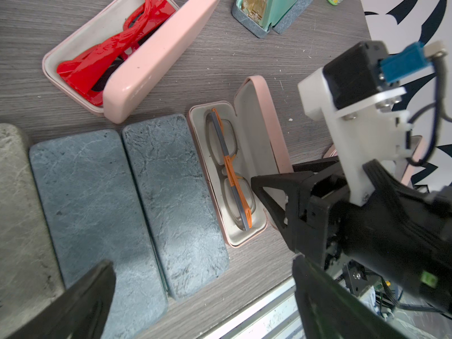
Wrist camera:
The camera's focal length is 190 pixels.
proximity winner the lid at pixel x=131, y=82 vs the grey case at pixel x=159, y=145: lid
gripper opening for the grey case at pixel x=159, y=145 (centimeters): 6.3
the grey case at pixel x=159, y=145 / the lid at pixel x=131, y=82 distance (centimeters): 6.1
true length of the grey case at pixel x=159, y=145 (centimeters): 15.6
